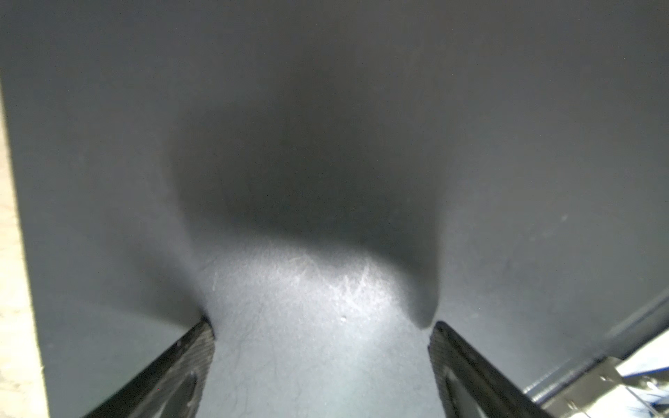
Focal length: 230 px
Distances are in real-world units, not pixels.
* **distance between the point at (x=211, y=338) and the point at (x=278, y=329):** 2.5 centimeters.
* **line length the point at (x=509, y=261) to the point at (x=216, y=358):** 12.1 centimeters.
* **3D distance between the point at (x=237, y=341) and the point at (x=115, y=303):** 4.5 centimeters.
* **the point at (x=115, y=303) distance to camera:** 8.2 centimeters.
* **measured depth of the point at (x=278, y=329):** 9.3 centimeters.
